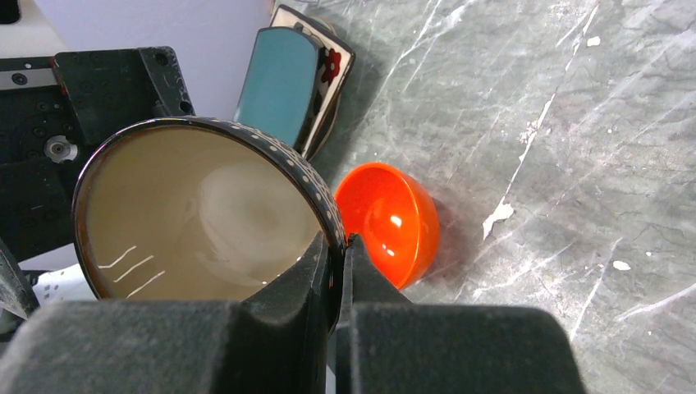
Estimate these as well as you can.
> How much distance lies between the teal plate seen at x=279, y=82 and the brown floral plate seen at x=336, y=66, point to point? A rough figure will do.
4 in
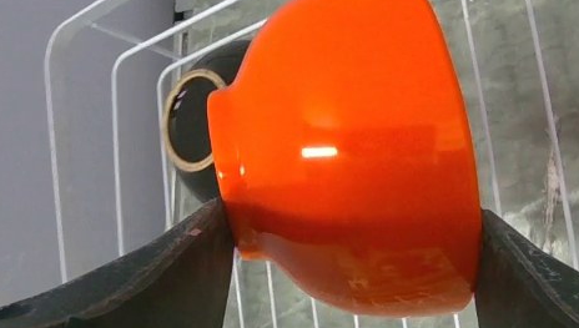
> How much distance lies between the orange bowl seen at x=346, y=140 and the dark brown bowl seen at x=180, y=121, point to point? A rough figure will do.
7 in
